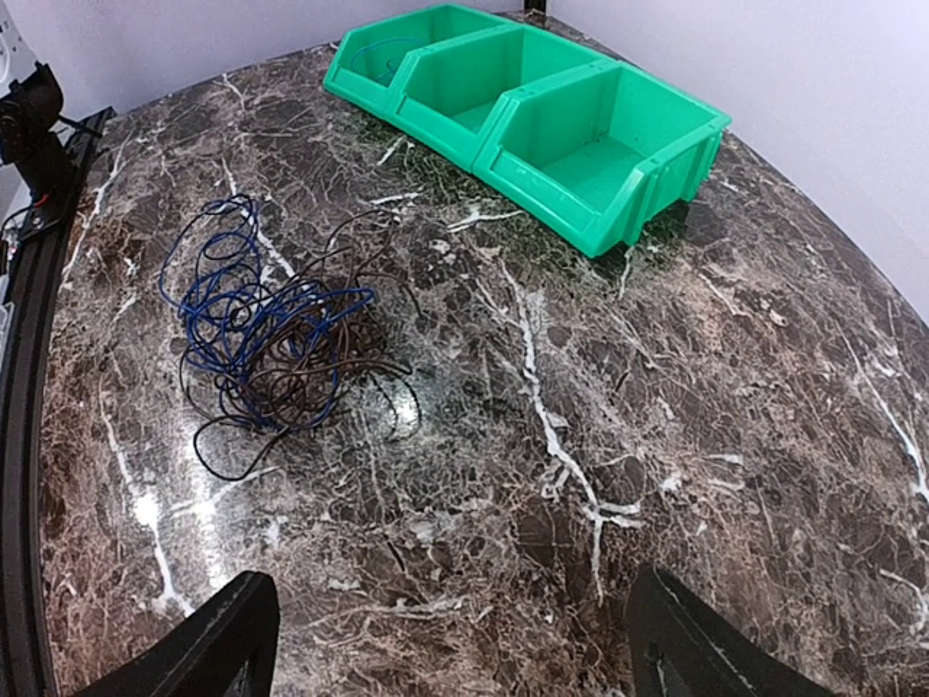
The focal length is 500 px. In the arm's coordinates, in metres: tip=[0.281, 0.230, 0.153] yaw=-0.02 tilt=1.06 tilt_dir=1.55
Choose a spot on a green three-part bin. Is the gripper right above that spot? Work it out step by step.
Green three-part bin: at (572, 131)
Where the gripper would land: (453, 634)
Offset right in the picture ≈ 0.105 m
Offset up in the picture ≈ 0.370 m
Picture right, in the arm's axes = (cos(yaw), sin(yaw)) = (cos(-0.02), sin(-0.02)) = (1.000, -0.020)
Picture up, in the arm's axes = (-sin(yaw), cos(yaw)) = (0.020, 1.000)
Move = offset right × picture right + offset up × picture up = 0.105 × (1.000, -0.020) + 0.370 × (0.020, 1.000) = (0.112, 0.368) m
Target = tip + move = (0.281, 0.230) + (0.112, 0.368) = (0.393, 0.598) m
Distance to move = √(0.112² + 0.368²) = 0.385 m
Lined up (within 0.02 m)? 0.385 ≥ 0.02, so no
